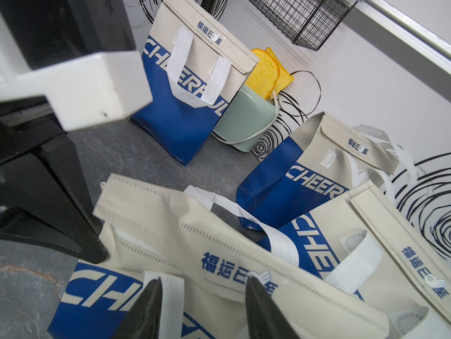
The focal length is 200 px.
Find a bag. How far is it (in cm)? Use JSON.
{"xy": [195, 103], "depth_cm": 34.0}
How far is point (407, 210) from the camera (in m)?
0.479
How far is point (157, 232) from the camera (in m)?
0.120
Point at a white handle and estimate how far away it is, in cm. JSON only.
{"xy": [183, 43], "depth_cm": 32.6}
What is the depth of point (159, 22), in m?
0.354
